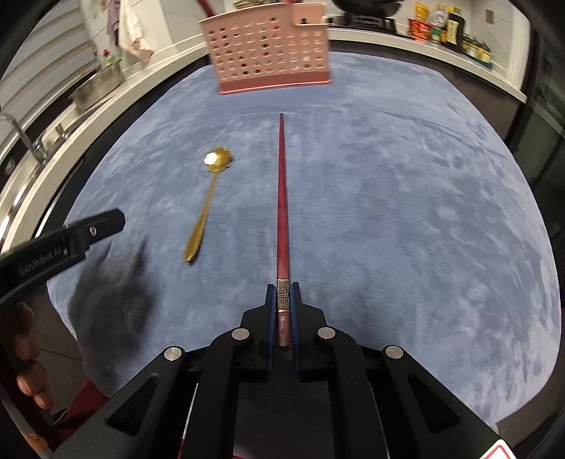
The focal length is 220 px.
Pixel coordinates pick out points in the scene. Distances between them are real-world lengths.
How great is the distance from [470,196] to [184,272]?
10.04 inches

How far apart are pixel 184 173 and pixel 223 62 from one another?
21.0 cm

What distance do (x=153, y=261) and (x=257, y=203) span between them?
10.0 cm

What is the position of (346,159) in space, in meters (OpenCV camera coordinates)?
(0.057, -0.070, 0.183)

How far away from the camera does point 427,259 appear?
12.8 centimetres

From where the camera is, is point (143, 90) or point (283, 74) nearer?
point (283, 74)

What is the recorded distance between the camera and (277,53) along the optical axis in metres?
0.23

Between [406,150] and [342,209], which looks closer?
[342,209]

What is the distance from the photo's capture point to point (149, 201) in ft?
0.64

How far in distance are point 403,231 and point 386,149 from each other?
9.5 cm

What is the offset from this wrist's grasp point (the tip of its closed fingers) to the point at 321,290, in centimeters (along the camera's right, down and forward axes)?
(2.2, -0.4, 0.1)

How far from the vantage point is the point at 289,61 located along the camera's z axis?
0.25 m

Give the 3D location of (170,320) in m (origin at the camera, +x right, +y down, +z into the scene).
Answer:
(-0.080, 0.058, 0.131)

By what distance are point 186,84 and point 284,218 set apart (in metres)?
0.48

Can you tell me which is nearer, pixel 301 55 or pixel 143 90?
pixel 301 55

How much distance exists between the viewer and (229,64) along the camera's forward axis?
9.94 inches

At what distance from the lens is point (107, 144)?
34.1 cm

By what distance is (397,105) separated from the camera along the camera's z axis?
23.2 cm

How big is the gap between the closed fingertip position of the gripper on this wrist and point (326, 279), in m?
0.03

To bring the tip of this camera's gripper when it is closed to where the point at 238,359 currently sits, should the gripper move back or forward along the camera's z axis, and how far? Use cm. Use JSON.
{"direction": "back", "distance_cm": 6.3}

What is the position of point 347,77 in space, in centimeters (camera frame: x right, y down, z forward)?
(10.9, -27.6, 29.2)

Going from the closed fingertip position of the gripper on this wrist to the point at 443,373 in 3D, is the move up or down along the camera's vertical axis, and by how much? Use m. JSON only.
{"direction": "down", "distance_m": 0.047}

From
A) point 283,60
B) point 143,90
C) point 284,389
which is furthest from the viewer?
point 143,90

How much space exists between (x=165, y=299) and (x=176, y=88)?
51.2 centimetres

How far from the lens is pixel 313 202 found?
6.44 inches

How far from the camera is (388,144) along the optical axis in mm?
190

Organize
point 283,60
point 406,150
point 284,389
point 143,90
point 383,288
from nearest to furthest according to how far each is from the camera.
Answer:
1. point 284,389
2. point 383,288
3. point 406,150
4. point 283,60
5. point 143,90
